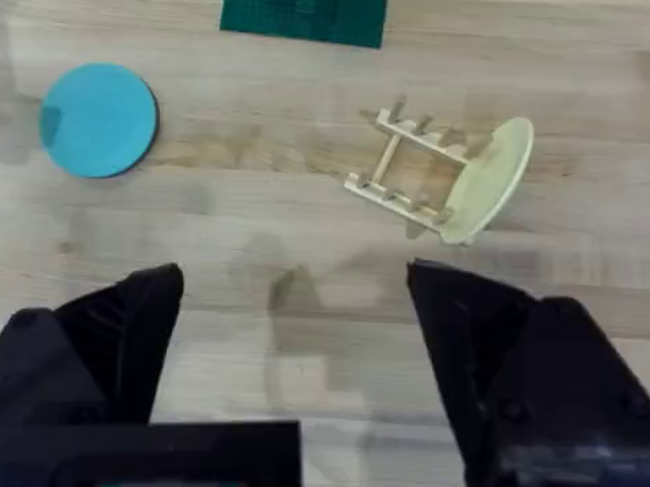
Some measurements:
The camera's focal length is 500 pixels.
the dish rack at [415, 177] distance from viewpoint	0.473 meters
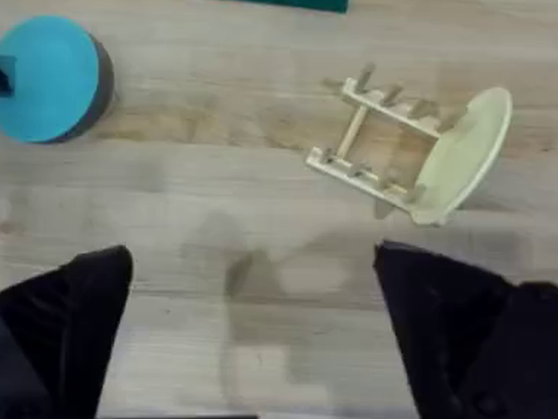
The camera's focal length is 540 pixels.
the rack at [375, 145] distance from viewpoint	0.474 meters
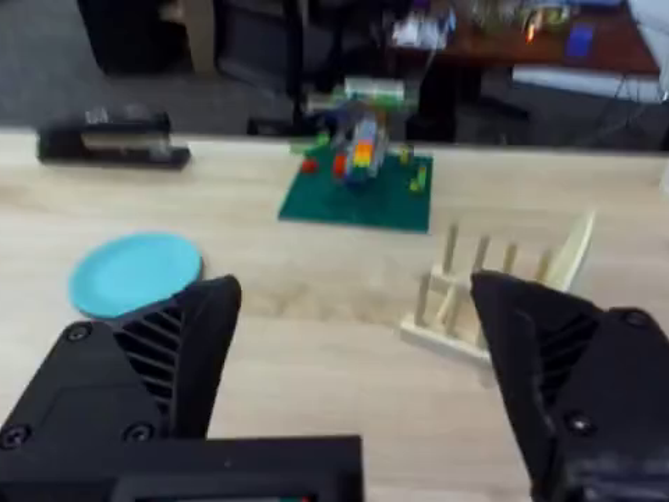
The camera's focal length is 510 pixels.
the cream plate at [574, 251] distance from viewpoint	0.328 meters
